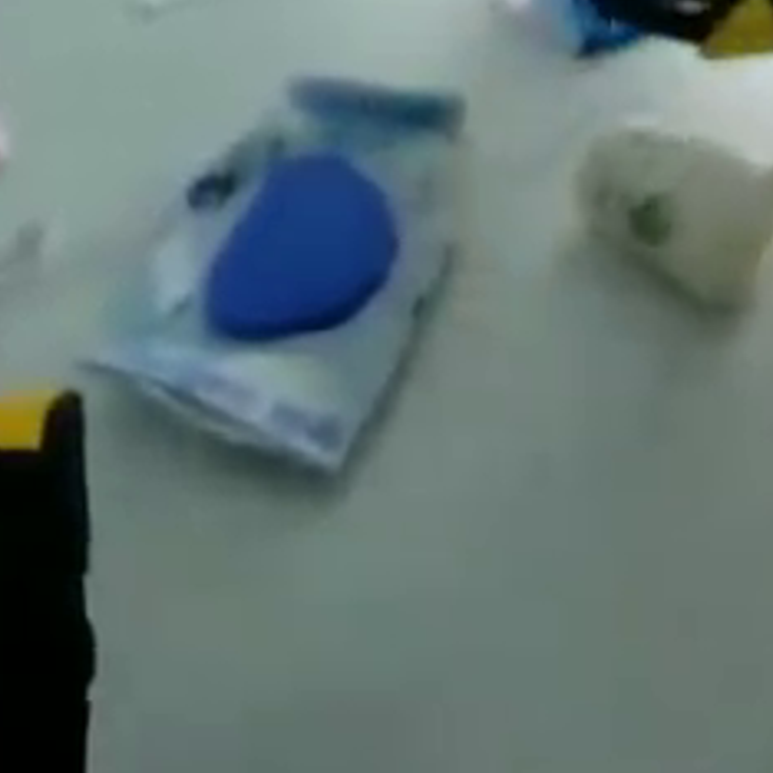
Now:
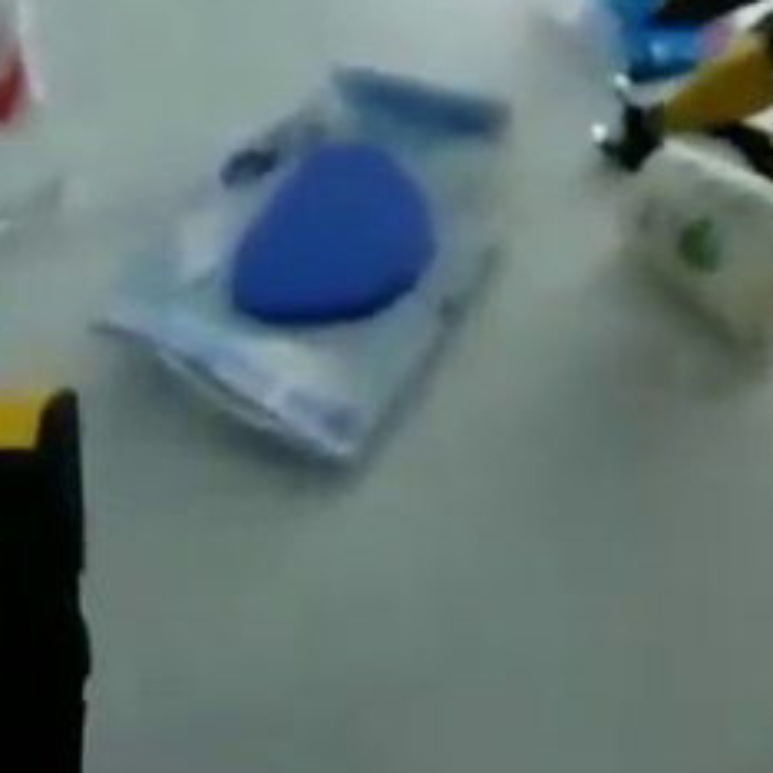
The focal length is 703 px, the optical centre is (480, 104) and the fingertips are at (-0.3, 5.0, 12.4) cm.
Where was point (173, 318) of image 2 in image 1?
[154, 349]
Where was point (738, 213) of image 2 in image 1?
[692, 178]
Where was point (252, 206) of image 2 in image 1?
[221, 228]
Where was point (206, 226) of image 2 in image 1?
[178, 253]
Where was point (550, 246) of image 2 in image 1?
[512, 232]
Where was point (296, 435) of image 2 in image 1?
[281, 447]
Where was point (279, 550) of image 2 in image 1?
[272, 560]
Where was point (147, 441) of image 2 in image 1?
[137, 468]
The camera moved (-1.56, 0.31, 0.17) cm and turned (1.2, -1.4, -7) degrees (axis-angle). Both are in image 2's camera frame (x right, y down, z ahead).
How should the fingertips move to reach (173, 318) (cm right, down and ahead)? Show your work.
In image 1: (154, 349)
Lens distortion: too large to triangulate
Estimated depth ≈ 23.2 cm
Right of the camera ≈ -11.3 cm
Down from the camera ≈ 7.9 cm
Offset = (right, down, depth) − fingertips = (-11.3, 7.9, 23.2) − (-0.3, 5.0, 12.4) = (-11.0, 2.9, 10.8) cm
Between the fingers? no
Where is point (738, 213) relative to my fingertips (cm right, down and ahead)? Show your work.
In image 1: (692, 178)
Lens distortion: too large to triangulate
Estimated depth ≈ 26.8 cm
Right of the camera ≈ 10.4 cm
Down from the camera ≈ 4.4 cm
Offset = (right, down, depth) − fingertips = (10.4, 4.4, 26.8) − (-0.3, 5.0, 12.4) = (10.7, -0.6, 14.4) cm
Between the fingers? no
